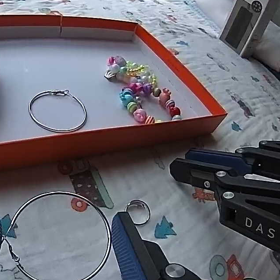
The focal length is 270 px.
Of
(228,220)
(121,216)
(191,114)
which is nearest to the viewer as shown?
(121,216)

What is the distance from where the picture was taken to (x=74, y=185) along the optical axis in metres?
0.179

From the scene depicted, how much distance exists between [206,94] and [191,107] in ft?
0.086

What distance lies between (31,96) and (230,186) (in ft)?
0.574

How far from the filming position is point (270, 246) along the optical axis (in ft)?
0.411

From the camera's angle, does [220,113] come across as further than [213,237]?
Yes

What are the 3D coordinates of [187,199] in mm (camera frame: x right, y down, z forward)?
(40, 47, 215)

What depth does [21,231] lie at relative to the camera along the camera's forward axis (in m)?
0.141

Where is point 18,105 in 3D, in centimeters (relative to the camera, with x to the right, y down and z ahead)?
(-9.9, -2.9, 20.6)

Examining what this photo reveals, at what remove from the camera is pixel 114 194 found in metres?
0.188

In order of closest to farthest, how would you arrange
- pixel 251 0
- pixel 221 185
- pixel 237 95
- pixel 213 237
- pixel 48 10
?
pixel 221 185, pixel 213 237, pixel 48 10, pixel 237 95, pixel 251 0

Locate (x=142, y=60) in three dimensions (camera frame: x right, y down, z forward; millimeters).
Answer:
(7, -104, 347)

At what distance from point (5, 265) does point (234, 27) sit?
1.991 ft

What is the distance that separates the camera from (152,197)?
0.202 m

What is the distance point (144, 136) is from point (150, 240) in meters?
0.082

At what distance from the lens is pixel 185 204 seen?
0.690 feet

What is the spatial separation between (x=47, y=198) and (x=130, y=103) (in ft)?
0.406

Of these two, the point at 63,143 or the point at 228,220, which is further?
the point at 63,143

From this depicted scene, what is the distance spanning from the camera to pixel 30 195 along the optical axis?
159 millimetres

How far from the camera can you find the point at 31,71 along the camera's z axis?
24.2 cm

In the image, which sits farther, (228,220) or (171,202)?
(171,202)

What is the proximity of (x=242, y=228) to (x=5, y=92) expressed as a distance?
0.209 m

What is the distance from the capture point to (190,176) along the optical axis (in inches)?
8.01
